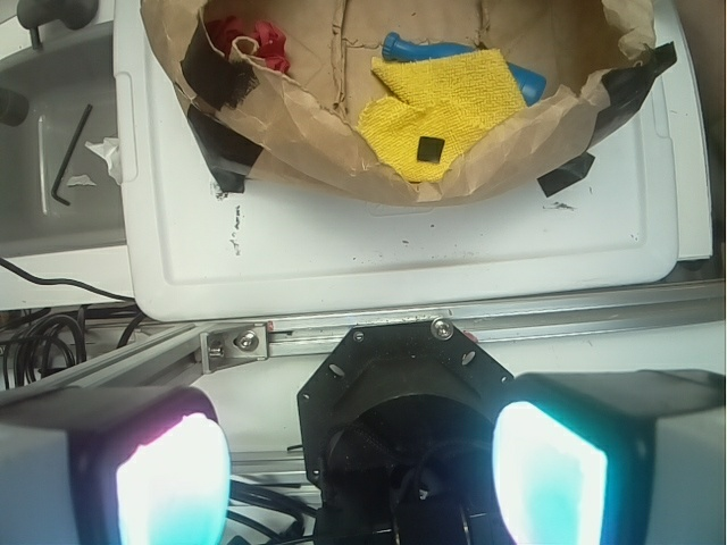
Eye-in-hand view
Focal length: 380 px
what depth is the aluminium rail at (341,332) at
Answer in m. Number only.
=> 0.294
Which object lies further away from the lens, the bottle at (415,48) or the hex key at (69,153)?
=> hex key
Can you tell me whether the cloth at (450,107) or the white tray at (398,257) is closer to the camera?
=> cloth
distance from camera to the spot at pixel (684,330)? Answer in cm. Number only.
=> 27.6
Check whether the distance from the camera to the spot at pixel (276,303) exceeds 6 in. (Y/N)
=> Y
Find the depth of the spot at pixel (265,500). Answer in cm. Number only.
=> 30.2
